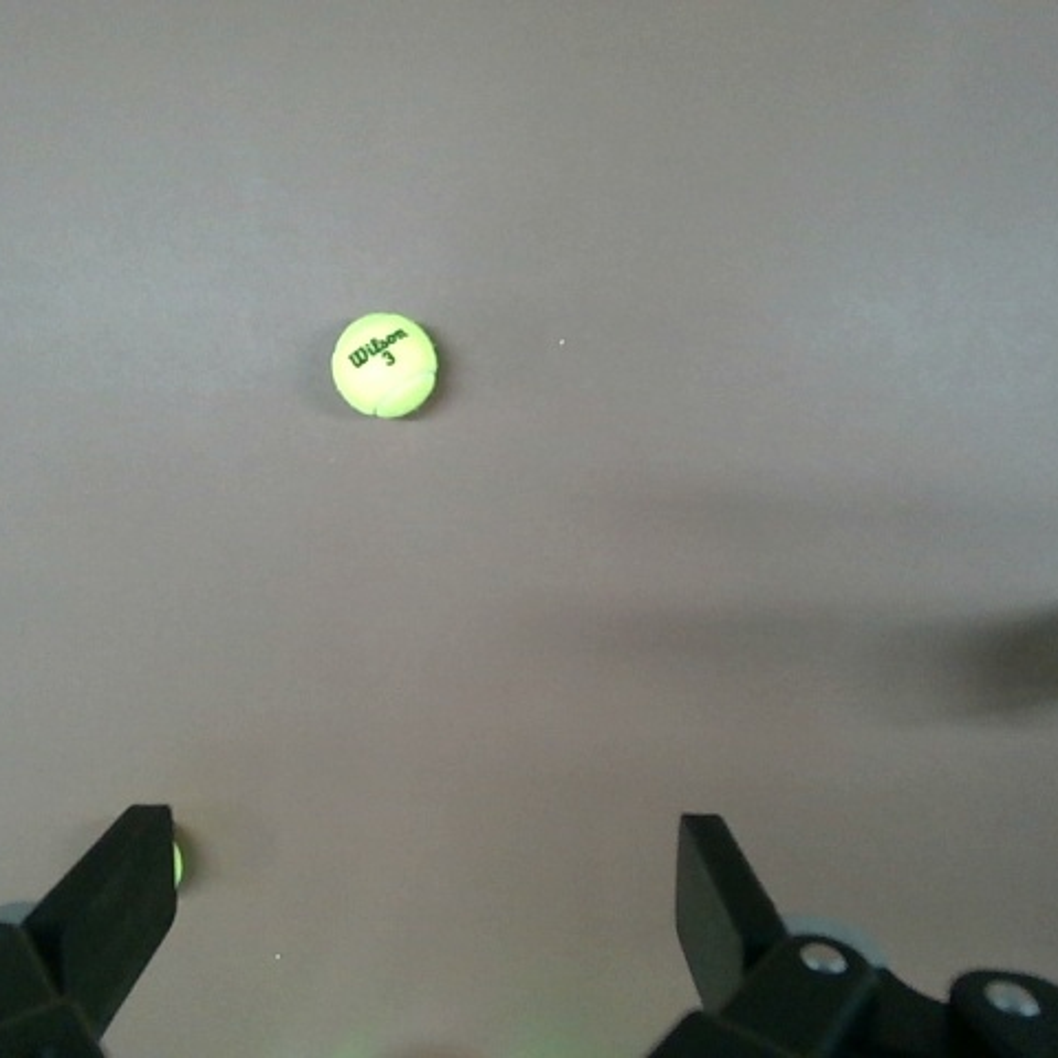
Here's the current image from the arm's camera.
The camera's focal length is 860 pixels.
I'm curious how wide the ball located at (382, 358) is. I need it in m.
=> 0.067
